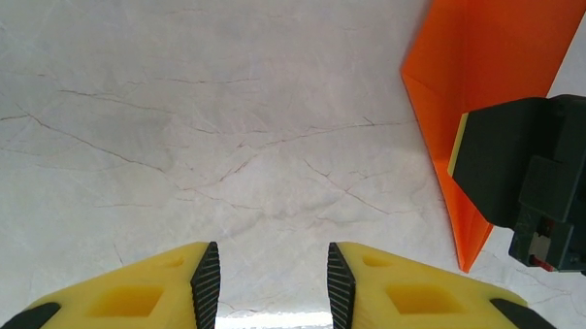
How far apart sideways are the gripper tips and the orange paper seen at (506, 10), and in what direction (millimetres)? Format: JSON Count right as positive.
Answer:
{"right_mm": 136}
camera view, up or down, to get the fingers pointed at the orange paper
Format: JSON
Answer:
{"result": "up"}
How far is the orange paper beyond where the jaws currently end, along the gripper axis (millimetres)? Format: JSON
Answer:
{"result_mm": 154}
